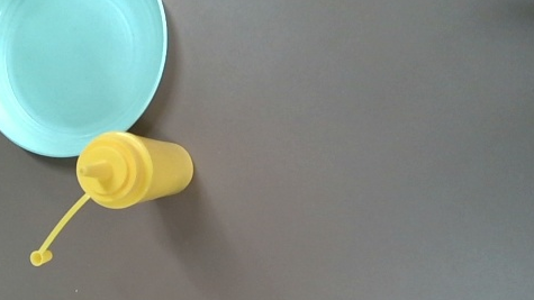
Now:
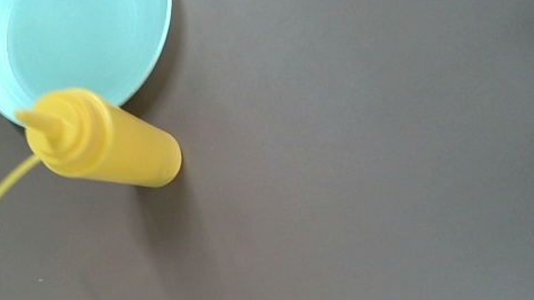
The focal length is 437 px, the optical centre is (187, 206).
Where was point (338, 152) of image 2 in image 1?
[332, 144]
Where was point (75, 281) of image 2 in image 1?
[110, 286]
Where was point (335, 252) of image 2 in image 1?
[339, 231]
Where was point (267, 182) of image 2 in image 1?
[272, 178]
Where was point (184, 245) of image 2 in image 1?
[206, 242]
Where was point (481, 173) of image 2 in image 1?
[455, 150]
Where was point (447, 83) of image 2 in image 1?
[419, 74]
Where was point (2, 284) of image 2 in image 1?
[40, 298]
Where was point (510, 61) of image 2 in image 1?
[470, 50]
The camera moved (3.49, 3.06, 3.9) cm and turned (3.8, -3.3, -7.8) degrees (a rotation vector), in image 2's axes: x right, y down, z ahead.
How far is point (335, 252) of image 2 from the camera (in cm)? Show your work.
In image 1: (339, 231)
Lens distortion: small
Without the rotation = (339, 231) rotated by (-3.8, 3.3, 7.8) degrees = (362, 284)
Parallax in y = 284 − 252 = 32 px
Pixels from centre = 284 − 206 = 78 px
Depth = (focal length × move down − pixels from centre × move ahead) / parallax = (437 × 3.06 − 78 × 3.9) / 32 = (1337.22 − 304.2) / 32 = 1033.02 / 32 = 32.3 cm
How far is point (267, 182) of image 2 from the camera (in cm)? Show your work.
In image 1: (272, 178)
Lens distortion: small
Without the rotation = (272, 178) rotated by (-3.8, 3.3, 7.8) degrees = (299, 220)
Parallax in y = 220 − 182 = 38 px
Pixels from centre = 220 − 206 = 14 px
Depth = (focal length × move down − pixels from centre × move ahead) / parallax = (437 × 3.06 − 14 × 3.9) / 38 = (1337.22 − 54.6) / 38 = 1282.62 / 38 = 33.8 cm
